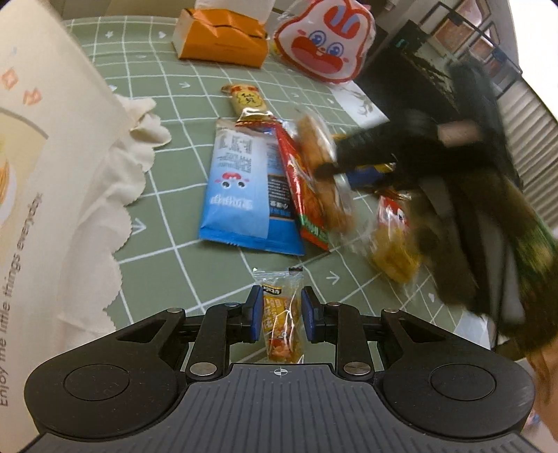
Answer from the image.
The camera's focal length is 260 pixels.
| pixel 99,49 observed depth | 25.8 cm |
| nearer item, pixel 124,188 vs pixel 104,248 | Pixel 104,248 |
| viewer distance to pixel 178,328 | 8.4 cm |
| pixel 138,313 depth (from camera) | 15.1 cm |
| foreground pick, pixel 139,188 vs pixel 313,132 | Pixel 139,188 |
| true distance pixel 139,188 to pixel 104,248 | 5.8 cm |
